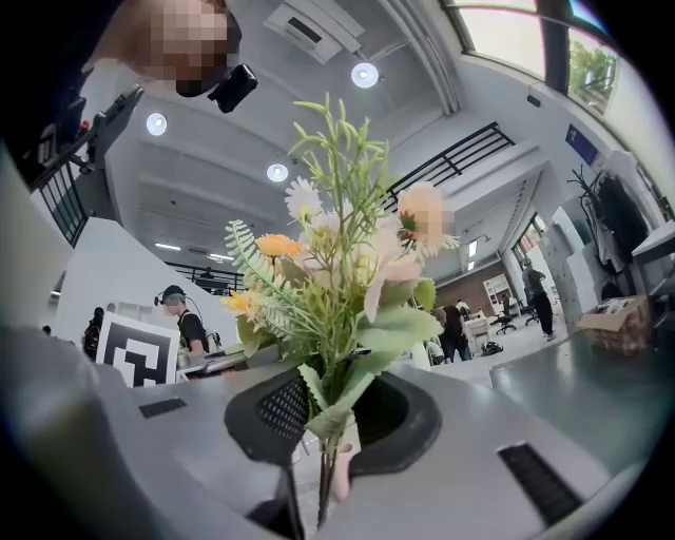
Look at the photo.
quick q: the point at (x=233, y=187) farther from cam than the point at (x=419, y=148)?
yes
What distance is the point at (x=201, y=192) from the camera at (m)? Roughly is fine.
4.0 m
Give me the depth of the point at (x=445, y=149). I need it in m. Roughly is fine.
2.3 m
If I'm looking through this camera, how far away is the point at (x=227, y=146) (m)? Roughly is fine.
3.2 m
In this picture, how far from the camera is the point at (x=240, y=201) (m)? Roughly is fine.
4.9 m
The point at (x=256, y=194) — depth (m)? Roughly is fine.
4.8 m
